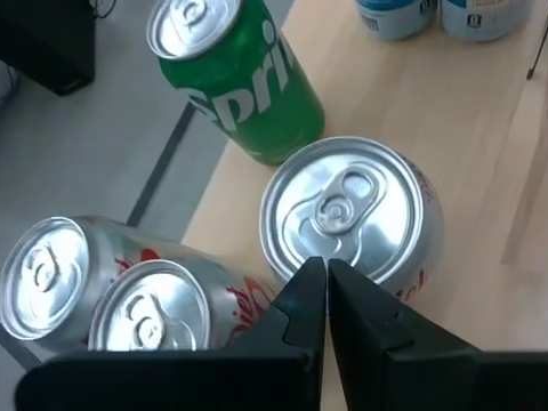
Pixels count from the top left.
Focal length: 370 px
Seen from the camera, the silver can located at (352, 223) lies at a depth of 122 millimeters.
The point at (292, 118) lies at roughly 226 millimeters from the camera.
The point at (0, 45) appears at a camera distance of 1769 millimeters.
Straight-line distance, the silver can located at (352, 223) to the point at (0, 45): 2224 millimeters.
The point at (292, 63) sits 208 millimeters from the camera.
